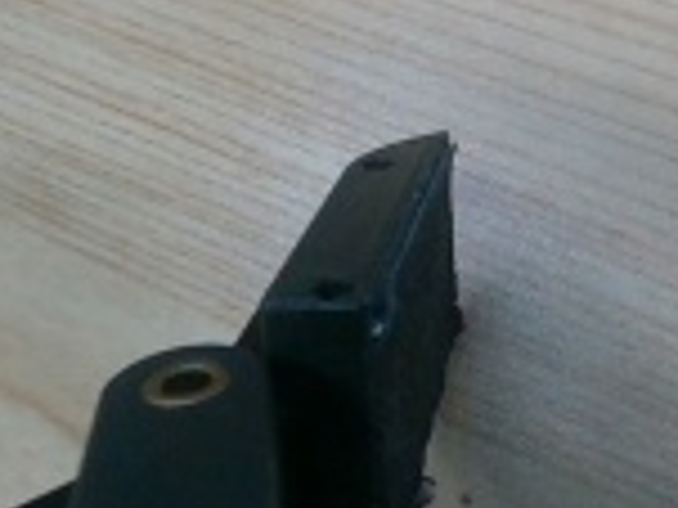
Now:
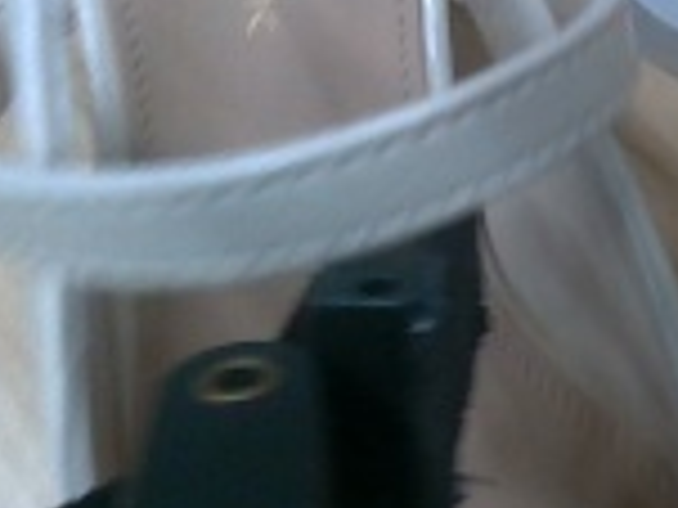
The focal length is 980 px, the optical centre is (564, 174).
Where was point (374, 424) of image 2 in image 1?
on the gripper
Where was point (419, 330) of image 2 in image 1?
on the gripper
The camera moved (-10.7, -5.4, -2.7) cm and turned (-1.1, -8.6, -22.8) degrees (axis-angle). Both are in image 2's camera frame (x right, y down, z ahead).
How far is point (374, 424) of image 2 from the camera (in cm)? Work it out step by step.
In image 1: it moves with the camera, so can't triangulate
Depth by eye ≈ 7.4 cm
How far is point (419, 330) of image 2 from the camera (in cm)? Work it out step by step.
In image 1: it moves with the camera, so can't triangulate
Depth by eye ≈ 7.2 cm
